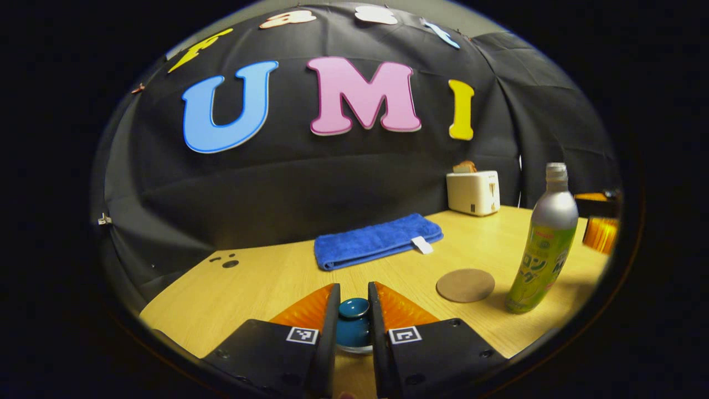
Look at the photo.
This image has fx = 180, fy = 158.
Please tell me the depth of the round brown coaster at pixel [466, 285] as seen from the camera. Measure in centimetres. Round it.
21 centimetres
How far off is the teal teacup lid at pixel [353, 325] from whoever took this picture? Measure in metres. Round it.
0.09 metres
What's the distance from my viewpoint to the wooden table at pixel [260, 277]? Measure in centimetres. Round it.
32 centimetres
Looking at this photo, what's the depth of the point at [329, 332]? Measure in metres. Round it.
0.06 metres
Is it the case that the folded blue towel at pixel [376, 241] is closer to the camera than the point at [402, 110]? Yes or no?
yes
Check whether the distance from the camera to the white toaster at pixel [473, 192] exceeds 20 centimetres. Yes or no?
yes
